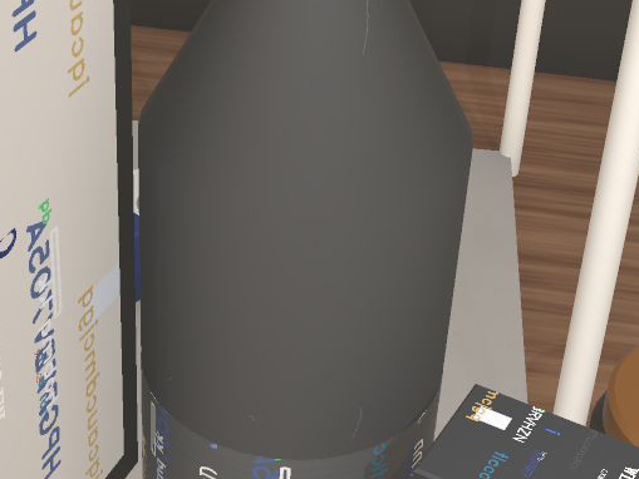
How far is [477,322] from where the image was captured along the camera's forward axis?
2.267 ft

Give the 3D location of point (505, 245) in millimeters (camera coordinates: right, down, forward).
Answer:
(90, 3, 741)

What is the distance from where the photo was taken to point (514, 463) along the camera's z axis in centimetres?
37.5

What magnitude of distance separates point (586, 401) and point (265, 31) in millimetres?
215

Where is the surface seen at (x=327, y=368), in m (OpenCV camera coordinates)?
(0.002, 0.033, 0.392)

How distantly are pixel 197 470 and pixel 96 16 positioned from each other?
5.46 inches

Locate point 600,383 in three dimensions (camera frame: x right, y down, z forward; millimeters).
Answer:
(126, 64, 681)

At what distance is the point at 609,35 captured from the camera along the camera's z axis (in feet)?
2.92

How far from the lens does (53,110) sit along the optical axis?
1.119 ft

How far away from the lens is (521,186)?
807 mm

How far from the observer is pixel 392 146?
36.8cm

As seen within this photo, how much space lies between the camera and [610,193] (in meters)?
0.47

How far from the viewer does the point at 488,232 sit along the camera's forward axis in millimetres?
749

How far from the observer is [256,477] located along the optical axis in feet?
1.36
